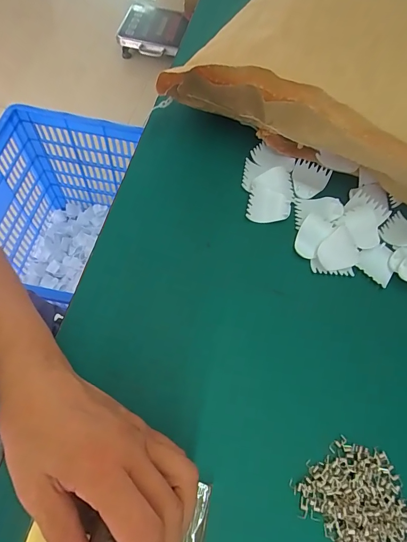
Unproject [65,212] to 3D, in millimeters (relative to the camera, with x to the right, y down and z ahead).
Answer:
(-441, -187, 1114)

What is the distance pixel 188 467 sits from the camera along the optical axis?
0.710 ft

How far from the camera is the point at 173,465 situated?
215 millimetres

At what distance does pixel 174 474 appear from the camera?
0.213 meters

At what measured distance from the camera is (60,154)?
3.079ft

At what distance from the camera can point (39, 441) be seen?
201mm

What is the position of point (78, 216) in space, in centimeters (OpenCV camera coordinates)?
(-40.1, -17.5, 111.3)

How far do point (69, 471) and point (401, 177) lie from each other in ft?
1.111

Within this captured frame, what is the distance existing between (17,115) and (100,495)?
91.2cm

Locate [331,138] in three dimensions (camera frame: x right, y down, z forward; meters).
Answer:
(0.114, -0.119, 0.312)

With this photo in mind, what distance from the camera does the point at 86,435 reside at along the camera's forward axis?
0.653 feet

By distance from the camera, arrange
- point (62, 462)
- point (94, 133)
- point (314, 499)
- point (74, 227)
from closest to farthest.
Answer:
point (62, 462), point (314, 499), point (94, 133), point (74, 227)

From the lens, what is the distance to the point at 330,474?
0.829 feet

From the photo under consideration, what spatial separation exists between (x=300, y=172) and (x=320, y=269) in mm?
121

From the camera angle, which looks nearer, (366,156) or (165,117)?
(366,156)

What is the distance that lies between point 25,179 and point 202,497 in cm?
94.2

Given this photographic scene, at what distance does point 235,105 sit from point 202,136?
5.5 centimetres

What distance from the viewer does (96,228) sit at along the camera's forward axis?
3.571ft

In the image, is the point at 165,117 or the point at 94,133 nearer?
the point at 165,117

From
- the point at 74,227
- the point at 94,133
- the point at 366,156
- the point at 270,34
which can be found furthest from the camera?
the point at 74,227

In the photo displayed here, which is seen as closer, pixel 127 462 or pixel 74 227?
pixel 127 462

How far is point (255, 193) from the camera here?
1.149 ft

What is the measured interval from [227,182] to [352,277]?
16.0 centimetres
